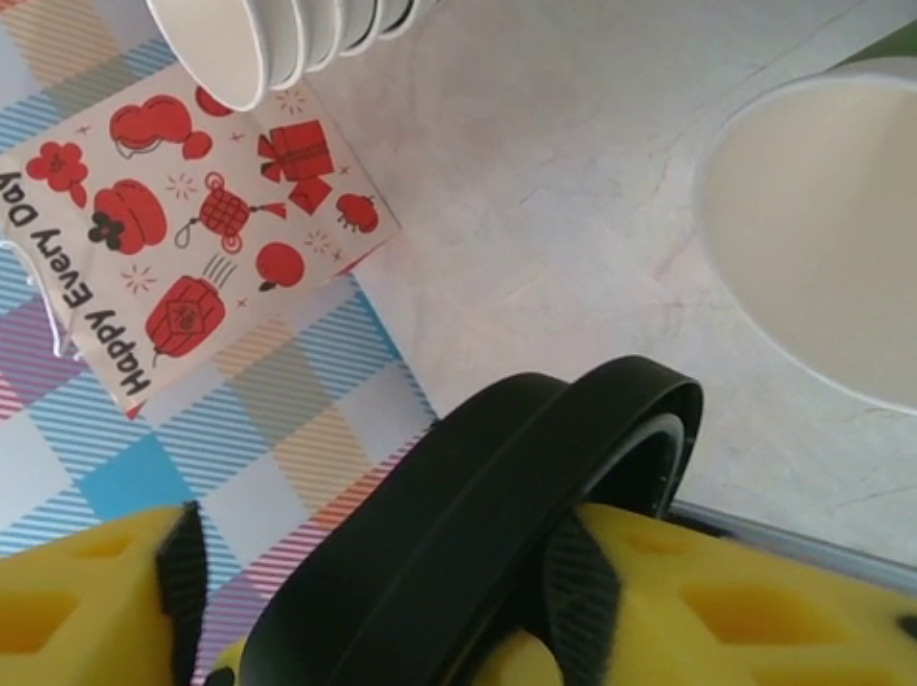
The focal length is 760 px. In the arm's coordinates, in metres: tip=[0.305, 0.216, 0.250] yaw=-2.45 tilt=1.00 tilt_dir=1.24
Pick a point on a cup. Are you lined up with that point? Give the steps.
Cup: at (841, 188)
Where the gripper would land, going straight down: (373, 541)
Offset right in the picture: about -0.009 m, after correcting for the viewing angle (in raw pixels, the point is right of the landing spot)
Offset up in the picture: about -0.047 m, after correcting for the viewing angle (in raw pixels, the point is above the landing spot)
Picture right, in the arm's axes = (cos(yaw), sin(yaw)) = (cos(-2.45), sin(-2.45)) = (-0.770, -0.638)
Picture up, in the arm's axes = (-sin(yaw), cos(yaw)) = (0.638, -0.770)
Move = offset right * picture right + offset up * picture up = -0.009 * (-0.770, -0.638) + (-0.047) * (0.638, -0.770) = (-0.023, 0.042) m
Goal = tip + move = (0.305, 0.216) + (-0.023, 0.042) = (0.282, 0.258) m
Length of the move = sqrt((-0.023)^2 + 0.042^2) = 0.048 m
Lined up (within 0.02 m)? 0.048 >= 0.02, so no
